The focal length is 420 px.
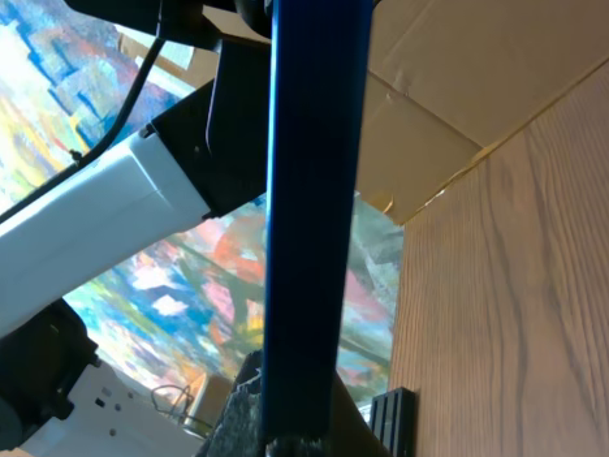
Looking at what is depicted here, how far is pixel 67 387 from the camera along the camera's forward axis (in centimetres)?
31.2

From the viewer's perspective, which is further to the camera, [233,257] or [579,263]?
[233,257]

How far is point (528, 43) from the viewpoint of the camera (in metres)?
0.555

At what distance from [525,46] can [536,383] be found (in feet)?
1.366

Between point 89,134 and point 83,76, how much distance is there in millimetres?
144

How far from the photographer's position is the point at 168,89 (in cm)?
74.1

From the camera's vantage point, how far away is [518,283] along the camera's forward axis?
0.475 m

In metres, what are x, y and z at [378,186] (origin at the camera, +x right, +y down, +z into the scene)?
(0.132, -0.076, 0.779)

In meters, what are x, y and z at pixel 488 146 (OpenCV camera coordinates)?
(0.282, -0.127, 0.669)

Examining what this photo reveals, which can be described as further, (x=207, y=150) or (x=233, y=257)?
(x=233, y=257)

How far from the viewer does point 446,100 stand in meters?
0.636

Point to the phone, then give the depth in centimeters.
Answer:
(310, 188), 5.3 centimeters

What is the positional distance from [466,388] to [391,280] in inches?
19.98

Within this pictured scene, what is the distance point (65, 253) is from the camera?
0.228 m

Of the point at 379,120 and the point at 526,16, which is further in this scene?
the point at 379,120

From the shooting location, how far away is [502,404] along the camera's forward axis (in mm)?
411

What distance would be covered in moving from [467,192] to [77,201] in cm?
58.7

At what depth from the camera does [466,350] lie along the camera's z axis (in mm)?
491
